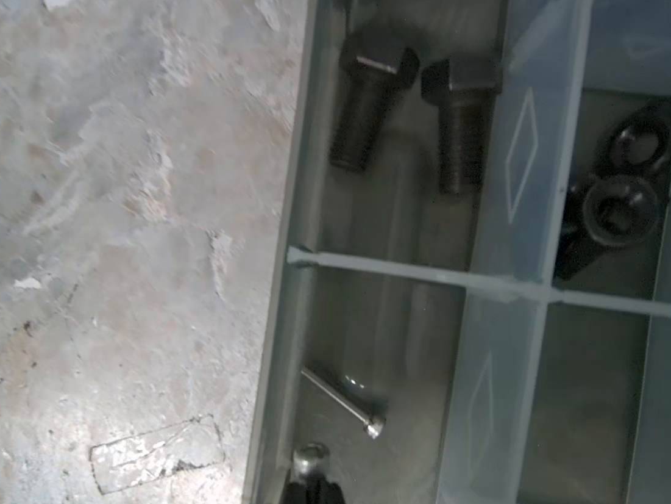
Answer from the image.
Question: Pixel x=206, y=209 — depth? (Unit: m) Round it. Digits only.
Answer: 0.16

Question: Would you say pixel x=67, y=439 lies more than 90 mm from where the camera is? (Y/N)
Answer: Y

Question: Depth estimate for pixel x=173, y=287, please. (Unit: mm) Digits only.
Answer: 160

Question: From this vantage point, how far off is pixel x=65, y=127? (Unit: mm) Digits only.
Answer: 161

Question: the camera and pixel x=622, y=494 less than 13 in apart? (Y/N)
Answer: Y

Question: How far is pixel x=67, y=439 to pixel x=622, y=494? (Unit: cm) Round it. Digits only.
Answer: 22

